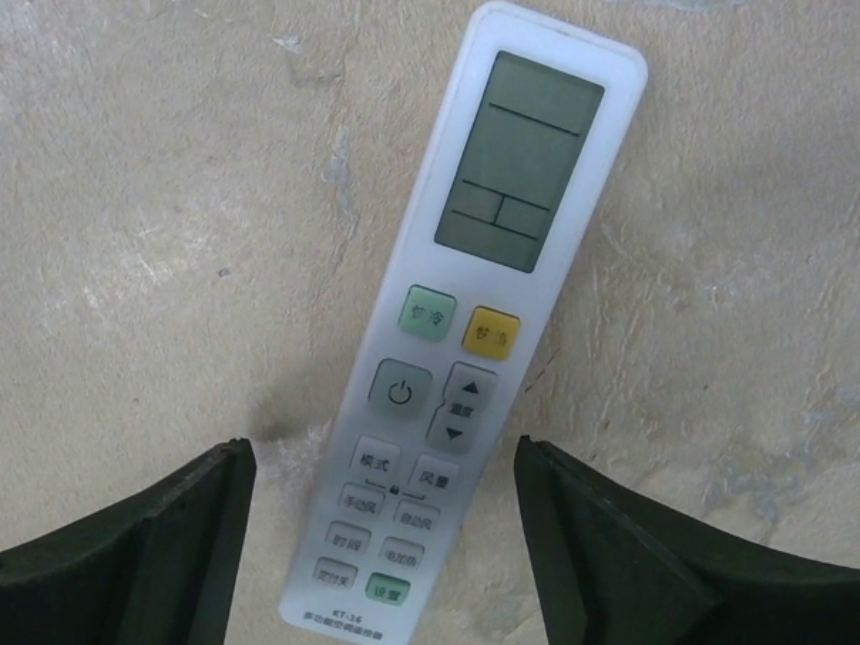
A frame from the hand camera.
Q1. With a tolerance of 2 cm, is the gripper pointed at the white remote control at (469, 336)? Yes or no?
A1. no

Q2. Compute the distance along the gripper's forward axis from the finger tips to the white remote control at (469, 336).
A2. about 0.7 cm

